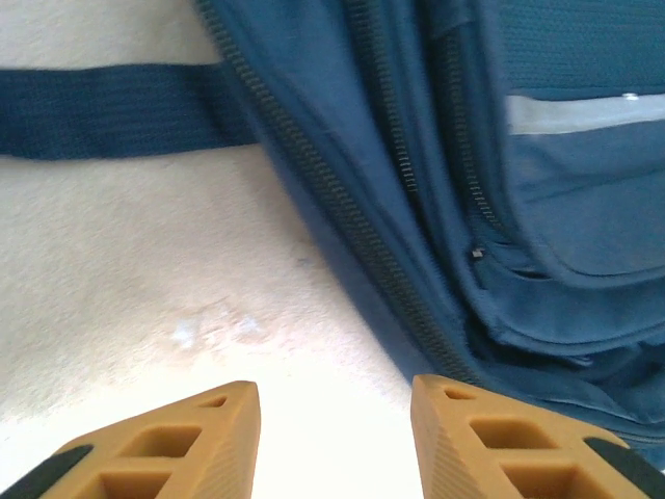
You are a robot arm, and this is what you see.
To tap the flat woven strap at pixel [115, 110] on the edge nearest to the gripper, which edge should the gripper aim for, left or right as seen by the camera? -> Right
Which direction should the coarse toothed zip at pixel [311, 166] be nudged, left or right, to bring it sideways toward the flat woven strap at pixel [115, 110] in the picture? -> Left
